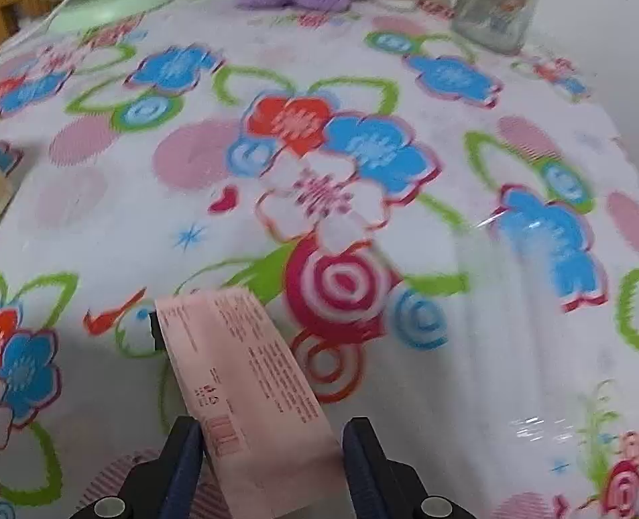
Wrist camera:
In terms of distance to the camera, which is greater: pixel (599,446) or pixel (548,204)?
pixel (548,204)

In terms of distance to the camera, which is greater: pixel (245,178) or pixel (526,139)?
pixel (526,139)

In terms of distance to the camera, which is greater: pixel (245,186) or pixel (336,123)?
pixel (336,123)

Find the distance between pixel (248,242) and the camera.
approximately 19.0 centimeters

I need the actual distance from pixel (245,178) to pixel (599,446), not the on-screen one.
approximately 22.2 centimeters

